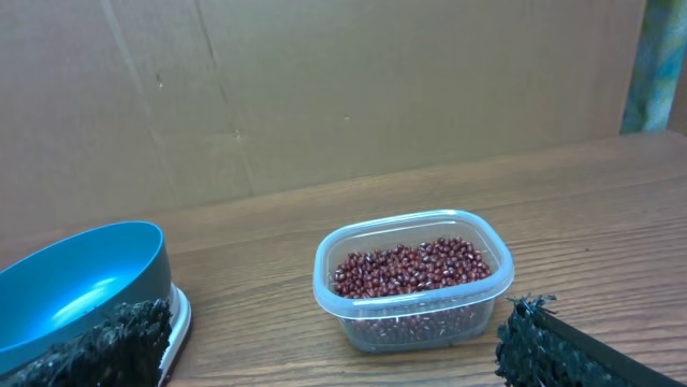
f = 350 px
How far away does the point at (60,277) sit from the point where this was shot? 36.1 cm, roughly.
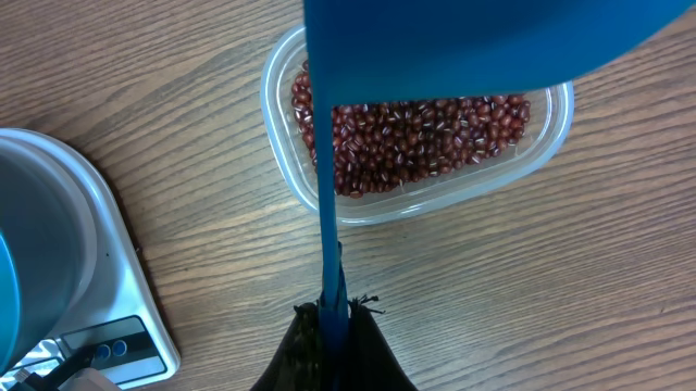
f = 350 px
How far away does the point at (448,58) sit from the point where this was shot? 19.6 cm, roughly.
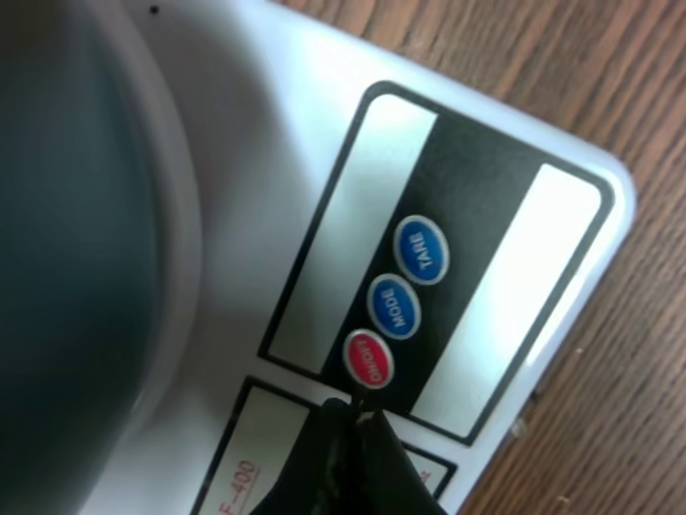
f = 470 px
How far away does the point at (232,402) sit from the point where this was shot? 11.5 cm, roughly.
